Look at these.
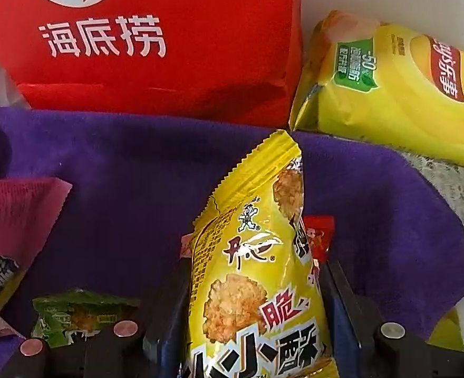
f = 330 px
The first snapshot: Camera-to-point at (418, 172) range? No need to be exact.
The depth is 159 millimetres.
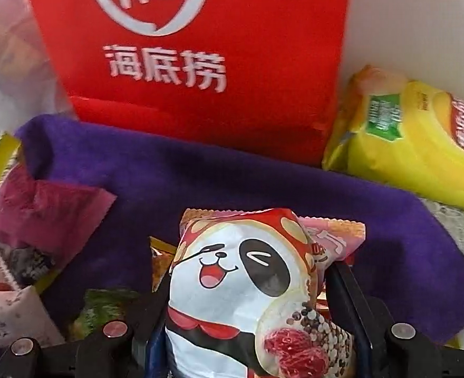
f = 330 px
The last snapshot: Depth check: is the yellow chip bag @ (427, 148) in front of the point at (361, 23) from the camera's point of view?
yep
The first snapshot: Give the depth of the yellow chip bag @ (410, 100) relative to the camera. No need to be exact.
Roughly 177 millimetres.
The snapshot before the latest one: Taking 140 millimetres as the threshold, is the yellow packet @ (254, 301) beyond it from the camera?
nope
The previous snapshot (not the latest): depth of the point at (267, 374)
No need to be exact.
Maybe 76 millimetres.
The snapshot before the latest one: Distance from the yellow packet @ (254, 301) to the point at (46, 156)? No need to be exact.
The distance is about 220 millimetres.
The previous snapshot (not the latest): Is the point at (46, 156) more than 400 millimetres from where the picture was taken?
nope
